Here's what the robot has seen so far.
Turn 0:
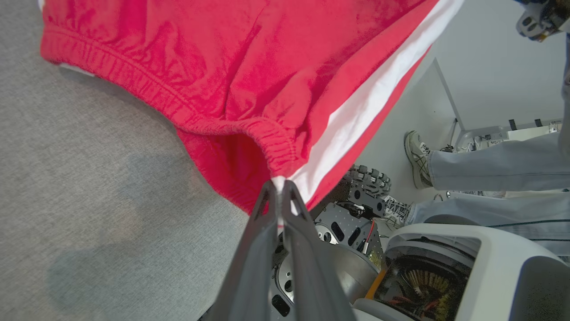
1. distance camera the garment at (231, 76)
17.7 cm
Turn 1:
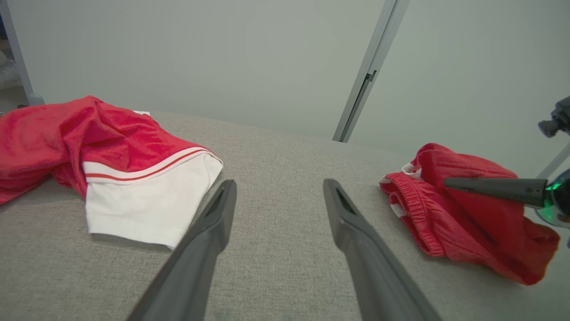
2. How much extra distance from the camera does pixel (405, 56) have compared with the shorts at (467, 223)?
43.7 cm
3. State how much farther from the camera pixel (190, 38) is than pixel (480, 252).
36.3 cm
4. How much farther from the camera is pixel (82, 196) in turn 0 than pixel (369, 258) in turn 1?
7.6 cm
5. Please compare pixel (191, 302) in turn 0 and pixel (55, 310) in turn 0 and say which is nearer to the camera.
pixel (55, 310) in turn 0
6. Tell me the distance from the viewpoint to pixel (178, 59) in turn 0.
15.8 cm
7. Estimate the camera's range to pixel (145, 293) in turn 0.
16.6 cm
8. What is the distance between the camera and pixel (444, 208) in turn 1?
23.4 cm
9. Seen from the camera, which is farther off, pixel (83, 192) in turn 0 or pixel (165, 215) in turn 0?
pixel (165, 215) in turn 0
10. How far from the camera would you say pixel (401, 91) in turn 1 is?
72.1 cm
